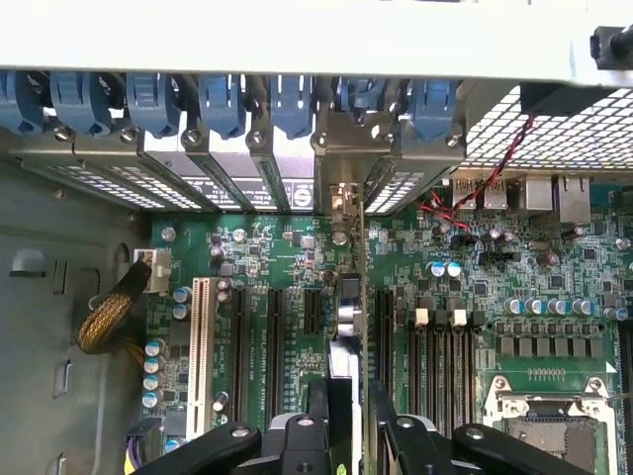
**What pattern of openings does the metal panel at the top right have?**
A mesh of small holes

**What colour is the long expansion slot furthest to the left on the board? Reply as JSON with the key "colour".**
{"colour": "white"}

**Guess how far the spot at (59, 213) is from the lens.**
About 157 mm.

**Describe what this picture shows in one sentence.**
A robot gripper reaches into an open computer case and holds an upright card above a green motherboard, with a row of blue clips along the slot covers at the back.

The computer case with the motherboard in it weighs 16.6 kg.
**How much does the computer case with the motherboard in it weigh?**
16.6 kg

